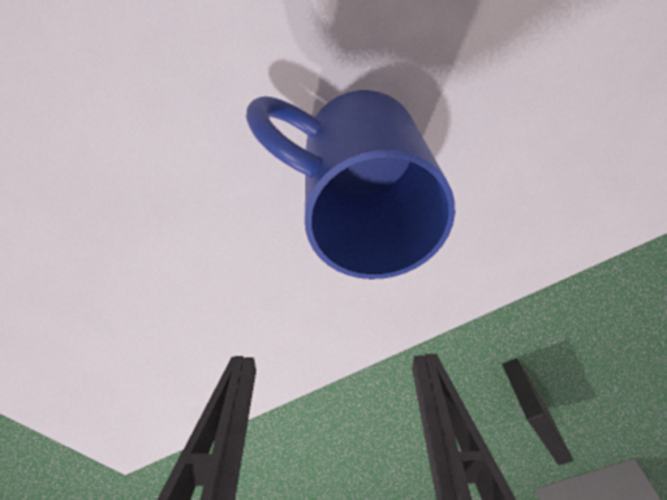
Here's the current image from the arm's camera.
The mug @ x=366, y=197: less than 20 centimetres from camera? Return a boolean. Answer: False
Point x=607, y=291: less than 300 centimetres from camera? Return a boolean. Answer: True
Point x=666, y=339: less than 380 centimetres from camera? Return a boolean. Answer: True
Point x=74, y=309: less than 50 centimetres from camera? Return a boolean. Answer: True
Point x=633, y=494: less than 300 centimetres from camera? Return a boolean. Answer: True
Point x=344, y=147: less than 8 centimetres from camera? Return a boolean. Answer: False
In this picture, how far from the camera is point x=654, y=145? Spell it out. Answer: Twenty-six centimetres.
